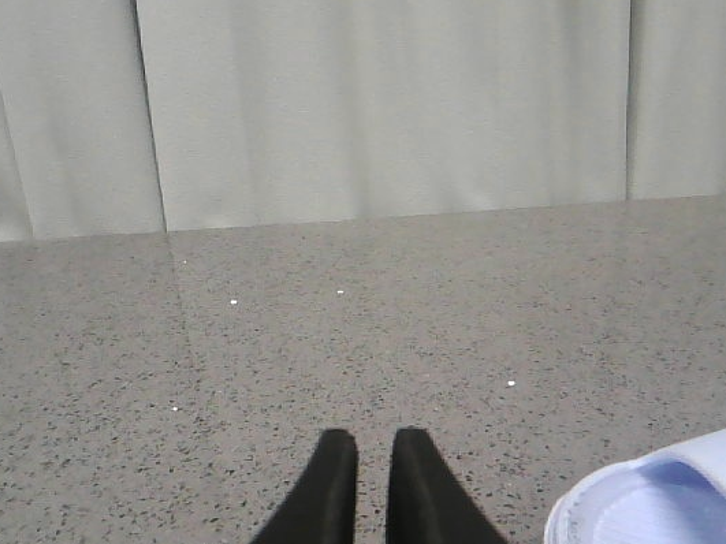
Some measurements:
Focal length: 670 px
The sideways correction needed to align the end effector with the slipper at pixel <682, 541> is 0.095 metres right.
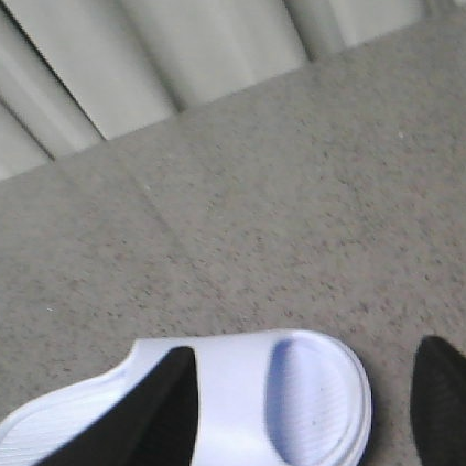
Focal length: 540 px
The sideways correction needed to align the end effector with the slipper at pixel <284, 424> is 0.010 metres left.
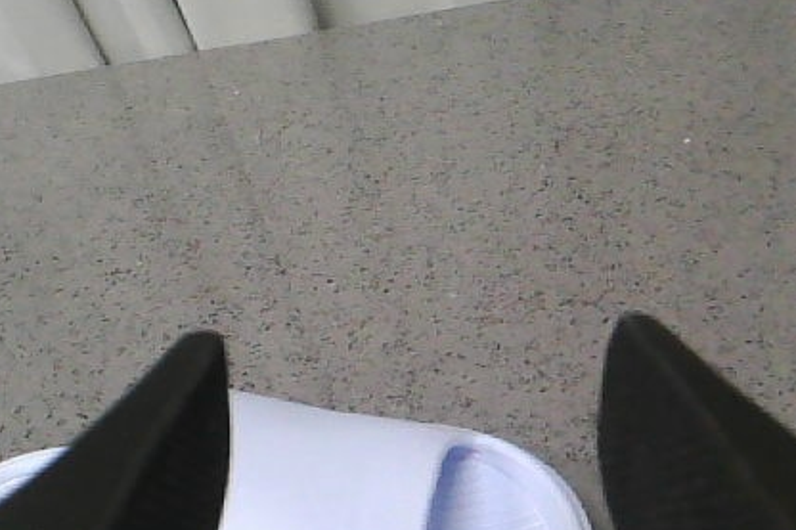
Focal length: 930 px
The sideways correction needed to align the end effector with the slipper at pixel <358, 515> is 0.017 metres left.
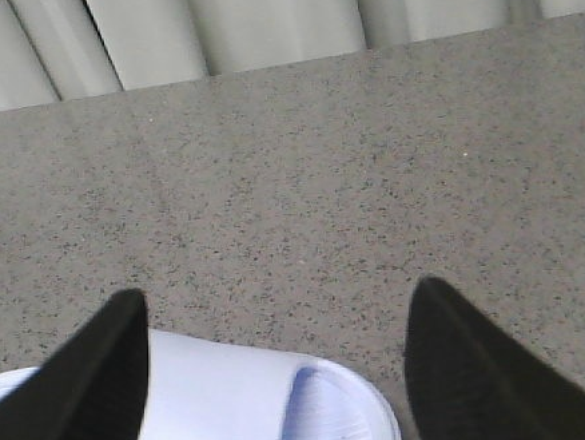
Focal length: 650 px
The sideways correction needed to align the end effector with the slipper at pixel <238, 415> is 0.017 metres left.
